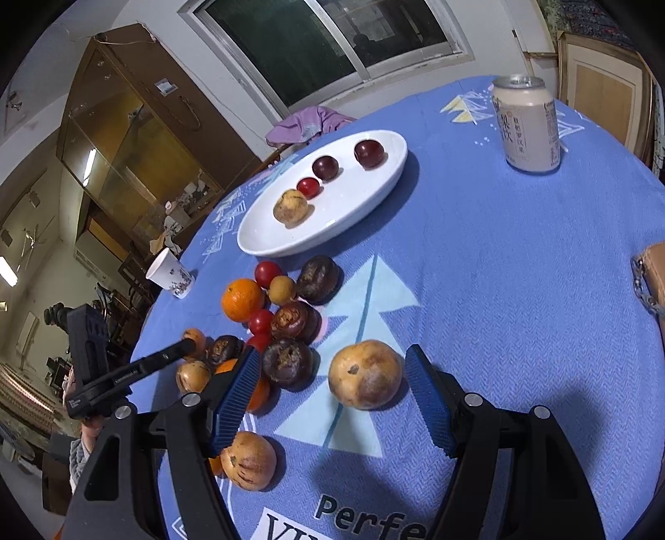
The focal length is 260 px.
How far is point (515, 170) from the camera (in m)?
0.19
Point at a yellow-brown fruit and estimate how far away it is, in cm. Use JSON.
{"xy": [366, 374], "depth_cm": 12.9}
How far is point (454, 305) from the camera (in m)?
0.16
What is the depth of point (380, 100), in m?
1.06
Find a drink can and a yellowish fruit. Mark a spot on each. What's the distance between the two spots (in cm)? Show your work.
Drink can: at (526, 125), depth ≈ 13.9 cm
Yellowish fruit: at (291, 212), depth ≈ 30.3 cm
Gap in the image plane ≈ 22.1 cm
Depth gap = 30.3 - 13.9 = 16.4 cm
Straight-line distance = √(gap in the image plane² + depth gap²) = √(22.1² + 16.4²) = 27.5 cm
